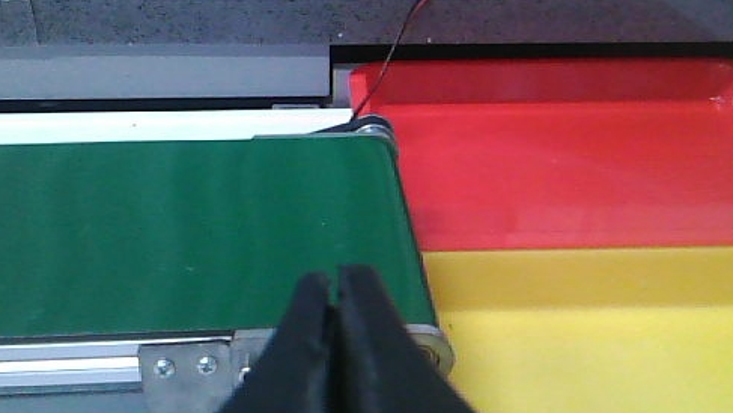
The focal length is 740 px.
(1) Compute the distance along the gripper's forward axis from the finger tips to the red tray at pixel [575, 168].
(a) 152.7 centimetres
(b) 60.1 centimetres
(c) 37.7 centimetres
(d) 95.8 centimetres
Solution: c
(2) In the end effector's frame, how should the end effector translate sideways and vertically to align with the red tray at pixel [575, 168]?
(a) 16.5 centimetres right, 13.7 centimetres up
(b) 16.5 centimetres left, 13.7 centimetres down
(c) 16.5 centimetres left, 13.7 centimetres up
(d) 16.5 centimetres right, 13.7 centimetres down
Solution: d
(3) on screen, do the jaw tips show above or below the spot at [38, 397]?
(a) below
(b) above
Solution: b
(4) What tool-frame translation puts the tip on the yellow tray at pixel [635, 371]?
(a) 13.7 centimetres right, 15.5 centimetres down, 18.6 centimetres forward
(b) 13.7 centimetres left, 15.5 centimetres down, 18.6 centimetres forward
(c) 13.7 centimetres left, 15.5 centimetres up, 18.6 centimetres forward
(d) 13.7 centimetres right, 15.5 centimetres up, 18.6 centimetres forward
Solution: a
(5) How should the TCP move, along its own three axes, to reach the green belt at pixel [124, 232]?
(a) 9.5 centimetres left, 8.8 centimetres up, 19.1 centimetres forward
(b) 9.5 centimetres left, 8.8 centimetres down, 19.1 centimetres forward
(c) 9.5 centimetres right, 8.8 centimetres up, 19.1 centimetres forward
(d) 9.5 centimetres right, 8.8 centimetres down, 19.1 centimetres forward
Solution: b
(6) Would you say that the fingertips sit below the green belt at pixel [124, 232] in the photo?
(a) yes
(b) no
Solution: a
